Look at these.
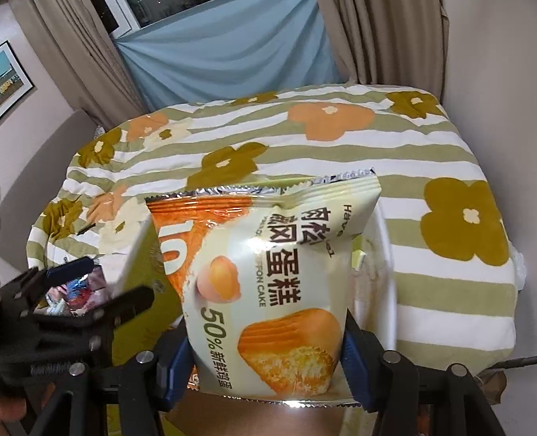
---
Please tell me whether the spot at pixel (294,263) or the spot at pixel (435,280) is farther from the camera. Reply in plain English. The spot at pixel (435,280) lies farther out.
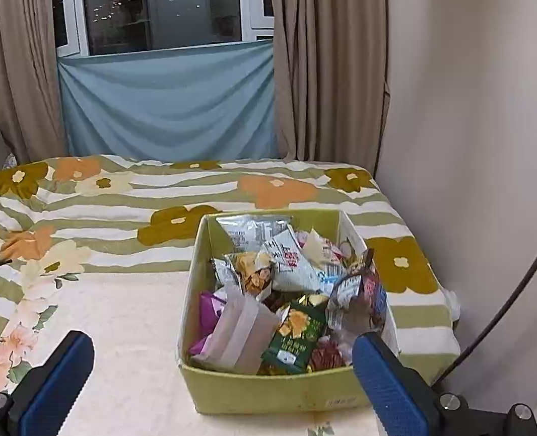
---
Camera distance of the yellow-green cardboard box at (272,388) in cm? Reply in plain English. Somewhere near 28.6 cm.
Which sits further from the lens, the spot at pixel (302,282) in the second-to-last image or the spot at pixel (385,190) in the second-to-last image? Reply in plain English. The spot at pixel (385,190) in the second-to-last image is further away.
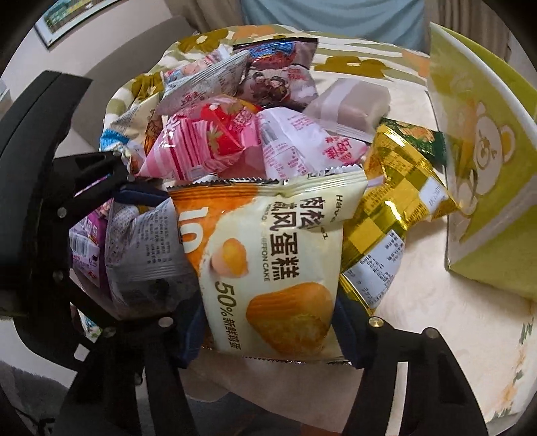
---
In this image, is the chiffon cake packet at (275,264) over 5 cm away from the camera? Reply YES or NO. YES
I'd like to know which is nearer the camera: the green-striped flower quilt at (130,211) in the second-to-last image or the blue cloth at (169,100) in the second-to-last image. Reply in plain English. the green-striped flower quilt
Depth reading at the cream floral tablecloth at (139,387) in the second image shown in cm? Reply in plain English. It's roughly 35.3 cm from the lens.
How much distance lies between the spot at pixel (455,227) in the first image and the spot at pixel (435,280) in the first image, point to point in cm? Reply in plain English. About 14.2 cm.
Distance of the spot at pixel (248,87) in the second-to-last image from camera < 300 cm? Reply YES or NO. YES
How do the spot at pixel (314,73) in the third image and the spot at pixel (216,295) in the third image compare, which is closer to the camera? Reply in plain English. Closer: the spot at pixel (216,295) in the third image
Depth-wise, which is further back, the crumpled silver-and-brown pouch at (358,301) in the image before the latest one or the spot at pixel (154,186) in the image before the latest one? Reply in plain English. The spot at pixel (154,186) in the image before the latest one, I'd say.
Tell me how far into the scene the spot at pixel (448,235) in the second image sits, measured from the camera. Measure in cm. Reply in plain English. It's about 98.1 cm away.
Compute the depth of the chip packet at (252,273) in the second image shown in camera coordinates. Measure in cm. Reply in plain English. 38.8 cm or so.
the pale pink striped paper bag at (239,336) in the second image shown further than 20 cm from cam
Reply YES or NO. YES
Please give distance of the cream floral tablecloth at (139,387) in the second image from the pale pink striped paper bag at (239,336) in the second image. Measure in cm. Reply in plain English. About 18.3 cm, straight-line.
